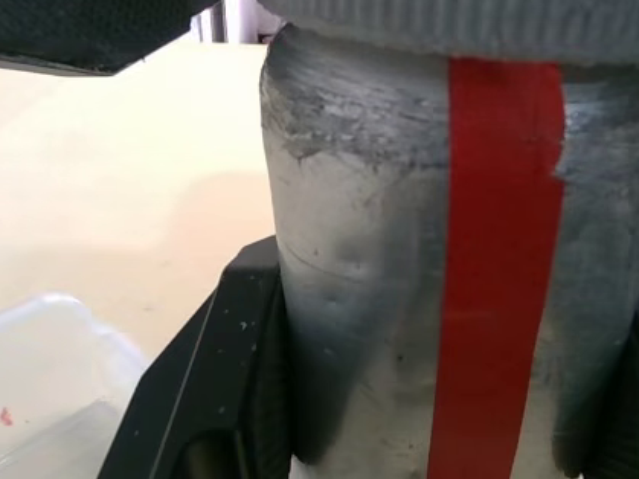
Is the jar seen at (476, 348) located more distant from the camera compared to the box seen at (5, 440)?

no

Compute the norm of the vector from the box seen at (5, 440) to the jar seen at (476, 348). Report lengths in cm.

17.5cm

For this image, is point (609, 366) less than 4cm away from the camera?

no

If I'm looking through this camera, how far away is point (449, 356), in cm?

6.2cm

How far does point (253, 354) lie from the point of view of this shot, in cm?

6.8cm

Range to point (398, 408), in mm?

67mm

